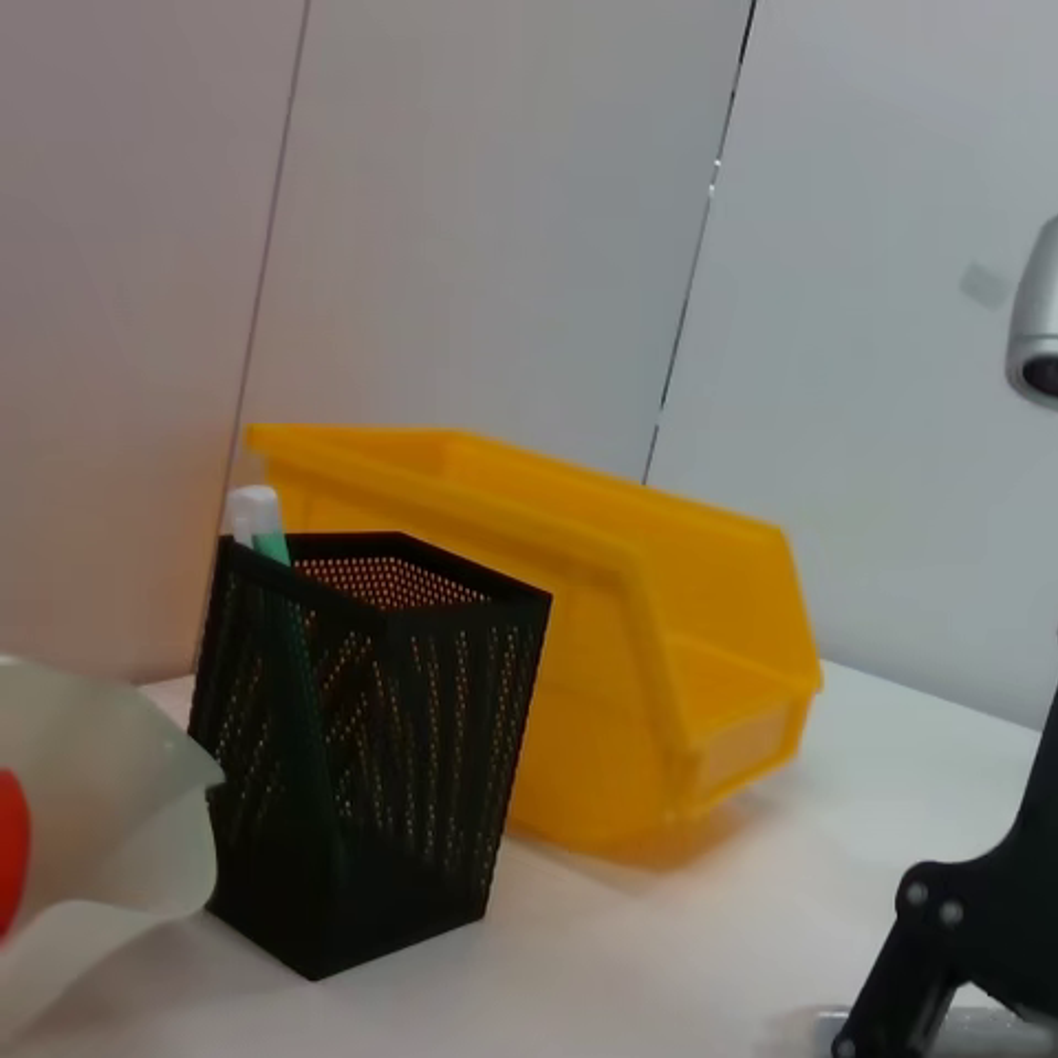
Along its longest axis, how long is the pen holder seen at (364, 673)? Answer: 14.2cm
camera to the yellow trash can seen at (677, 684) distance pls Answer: 47.3cm
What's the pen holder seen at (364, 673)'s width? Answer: 9.7cm
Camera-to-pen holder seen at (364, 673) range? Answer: 36.3cm
